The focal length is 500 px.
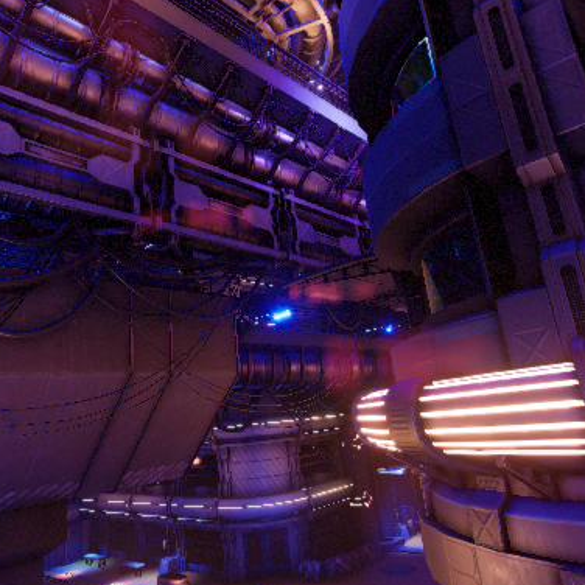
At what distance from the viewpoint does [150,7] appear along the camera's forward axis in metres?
11.1

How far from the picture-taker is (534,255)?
550cm

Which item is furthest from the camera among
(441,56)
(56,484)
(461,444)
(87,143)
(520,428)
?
(56,484)

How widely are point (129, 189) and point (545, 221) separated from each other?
9.58m

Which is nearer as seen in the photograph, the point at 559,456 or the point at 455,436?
the point at 559,456

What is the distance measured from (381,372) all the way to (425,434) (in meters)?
24.2

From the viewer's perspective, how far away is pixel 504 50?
210 inches

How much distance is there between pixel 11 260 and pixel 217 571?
94.1 ft

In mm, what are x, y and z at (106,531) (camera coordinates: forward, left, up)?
(41069, 15096, -19145)

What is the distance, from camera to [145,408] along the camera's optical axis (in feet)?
51.8

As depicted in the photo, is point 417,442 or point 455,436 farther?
point 417,442

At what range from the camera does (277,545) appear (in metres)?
32.1

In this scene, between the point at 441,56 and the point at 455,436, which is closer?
the point at 455,436

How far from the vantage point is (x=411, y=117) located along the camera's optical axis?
6477 millimetres

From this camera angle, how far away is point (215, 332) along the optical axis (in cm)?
1745

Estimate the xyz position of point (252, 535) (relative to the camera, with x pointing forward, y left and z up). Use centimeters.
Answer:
(3216, 255, -1509)

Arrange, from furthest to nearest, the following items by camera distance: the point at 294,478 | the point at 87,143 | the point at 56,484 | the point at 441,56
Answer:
the point at 294,478 > the point at 56,484 > the point at 87,143 > the point at 441,56

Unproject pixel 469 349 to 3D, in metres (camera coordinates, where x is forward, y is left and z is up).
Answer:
(5.67, -1.95, -0.61)

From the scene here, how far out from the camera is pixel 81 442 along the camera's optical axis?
48.7ft

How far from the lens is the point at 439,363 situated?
241 inches

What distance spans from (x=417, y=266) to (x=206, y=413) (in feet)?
38.2

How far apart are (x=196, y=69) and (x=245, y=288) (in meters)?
31.9

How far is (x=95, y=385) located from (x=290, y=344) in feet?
34.3
